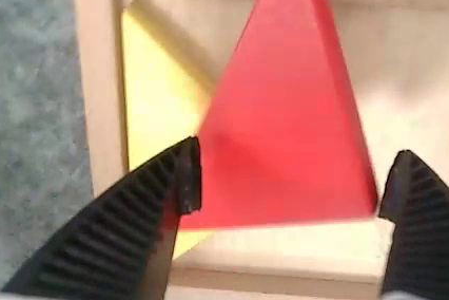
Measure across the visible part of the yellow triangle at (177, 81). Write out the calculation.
Real span ≈ 2.3 cm
Opposite edges: (125, 84), (209, 80)
Apparent span = √((209 − 125)² + (84 − 80)²) = 84 px
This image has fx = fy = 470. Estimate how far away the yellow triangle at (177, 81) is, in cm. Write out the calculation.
Distance from the camera = focal length × real span / apparent span = 470 × 2.3 / 84 = 12.9 cm
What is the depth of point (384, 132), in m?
0.142
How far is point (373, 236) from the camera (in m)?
0.158
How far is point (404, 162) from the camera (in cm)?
11.3
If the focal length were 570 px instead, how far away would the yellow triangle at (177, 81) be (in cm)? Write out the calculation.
Distance from the camera = focal length × real span / apparent span = 570 × 2.3 / 84 = 15.6 cm
